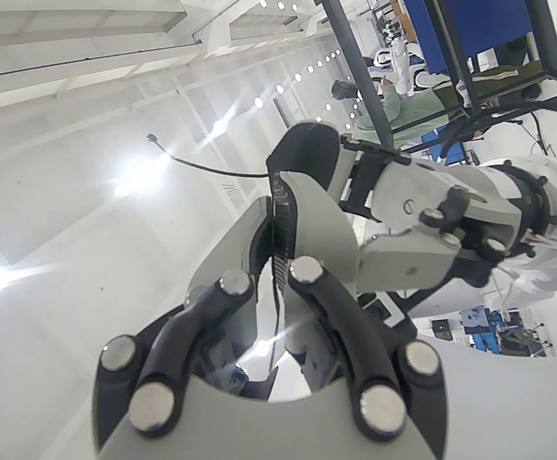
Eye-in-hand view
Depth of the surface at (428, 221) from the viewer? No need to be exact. 16 centimeters
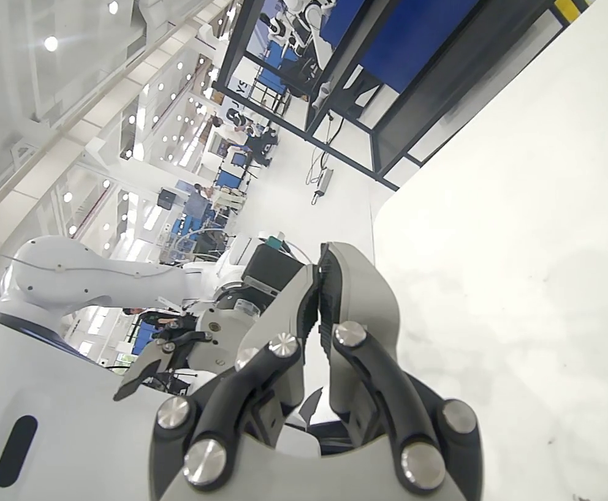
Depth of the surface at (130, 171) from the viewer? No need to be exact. 529 centimeters
